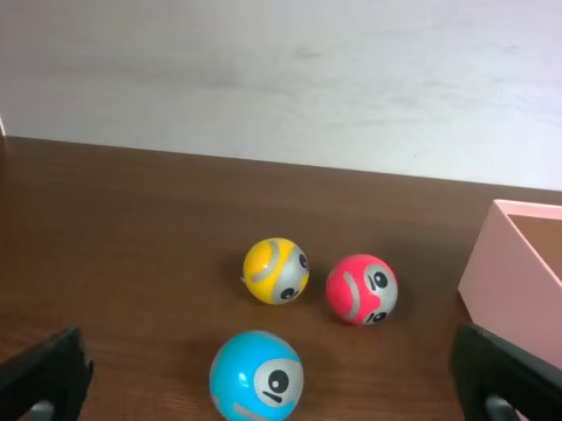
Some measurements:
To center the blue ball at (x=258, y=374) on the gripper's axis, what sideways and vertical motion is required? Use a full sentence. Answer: In the gripper frame, pointing the fingers straight at the blue ball at (x=258, y=374) calls for a shift of 0.9 cm to the left and 10.9 cm down.
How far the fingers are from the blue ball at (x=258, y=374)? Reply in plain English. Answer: Straight-line range from the fingertips to the blue ball at (x=258, y=374): 13.9 cm.
